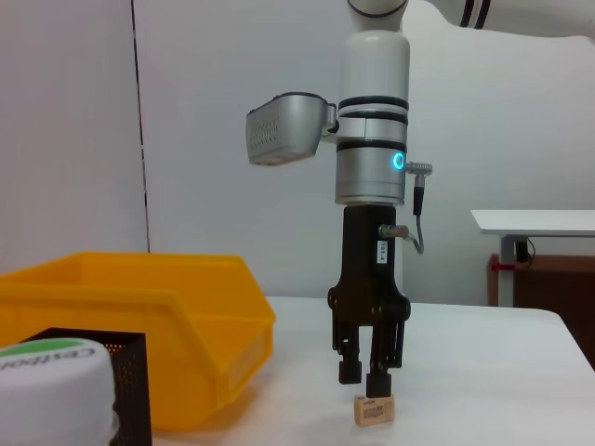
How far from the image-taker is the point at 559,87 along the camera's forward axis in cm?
233.7

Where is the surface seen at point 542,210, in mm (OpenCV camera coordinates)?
(1059, -64, 2409)

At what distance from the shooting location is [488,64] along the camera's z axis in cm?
237.7

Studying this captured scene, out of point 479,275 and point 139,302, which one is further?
point 479,275

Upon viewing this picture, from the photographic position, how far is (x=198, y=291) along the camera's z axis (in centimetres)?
56.0

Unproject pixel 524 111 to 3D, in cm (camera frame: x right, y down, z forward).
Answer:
(97.0, -47.3, 237.5)

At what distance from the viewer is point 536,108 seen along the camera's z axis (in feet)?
7.757

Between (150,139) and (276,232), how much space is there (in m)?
0.250

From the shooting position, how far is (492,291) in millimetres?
2288

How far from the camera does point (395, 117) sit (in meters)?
0.428

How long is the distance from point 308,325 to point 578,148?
2053mm

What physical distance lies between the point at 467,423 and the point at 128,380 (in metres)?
0.277

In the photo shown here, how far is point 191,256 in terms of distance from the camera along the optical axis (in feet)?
1.853

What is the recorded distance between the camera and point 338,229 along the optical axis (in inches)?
33.51

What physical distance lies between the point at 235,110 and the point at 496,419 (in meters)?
0.575

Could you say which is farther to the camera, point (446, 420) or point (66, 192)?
point (66, 192)

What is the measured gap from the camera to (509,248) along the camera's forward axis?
1915 millimetres

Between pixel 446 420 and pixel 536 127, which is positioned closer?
pixel 446 420

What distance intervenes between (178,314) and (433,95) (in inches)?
87.67

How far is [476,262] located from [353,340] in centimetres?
218.9

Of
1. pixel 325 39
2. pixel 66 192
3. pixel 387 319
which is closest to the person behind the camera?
pixel 387 319

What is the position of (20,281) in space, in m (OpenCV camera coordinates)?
(-0.241, 0.050, 0.511)

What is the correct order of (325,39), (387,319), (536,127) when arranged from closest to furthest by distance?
(387,319)
(325,39)
(536,127)
